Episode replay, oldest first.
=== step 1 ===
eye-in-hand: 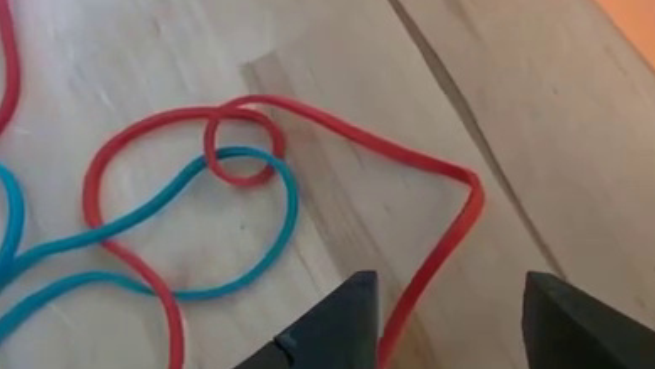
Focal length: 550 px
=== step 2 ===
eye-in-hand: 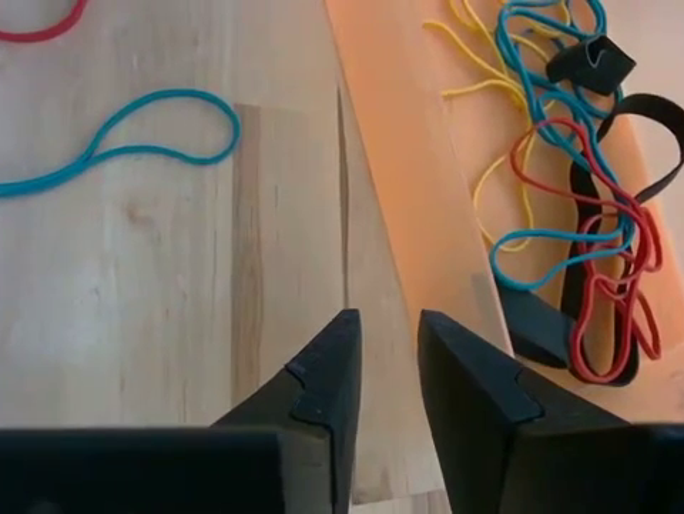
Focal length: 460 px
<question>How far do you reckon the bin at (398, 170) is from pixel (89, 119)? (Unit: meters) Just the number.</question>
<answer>0.117</answer>
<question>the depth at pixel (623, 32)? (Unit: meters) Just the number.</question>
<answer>0.268</answer>
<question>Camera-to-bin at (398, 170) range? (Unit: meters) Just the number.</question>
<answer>0.195</answer>
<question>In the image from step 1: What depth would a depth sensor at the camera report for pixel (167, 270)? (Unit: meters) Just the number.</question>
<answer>0.141</answer>
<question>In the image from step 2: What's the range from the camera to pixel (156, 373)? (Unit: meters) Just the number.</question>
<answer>0.160</answer>
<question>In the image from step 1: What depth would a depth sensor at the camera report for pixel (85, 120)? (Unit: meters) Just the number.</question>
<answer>0.159</answer>
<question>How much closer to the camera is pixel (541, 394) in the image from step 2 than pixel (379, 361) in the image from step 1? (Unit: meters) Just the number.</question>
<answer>0.054</answer>
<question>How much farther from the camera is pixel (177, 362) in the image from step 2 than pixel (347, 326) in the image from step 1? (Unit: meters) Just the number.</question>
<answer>0.084</answer>
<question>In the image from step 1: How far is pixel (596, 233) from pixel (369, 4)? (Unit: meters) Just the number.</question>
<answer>0.082</answer>
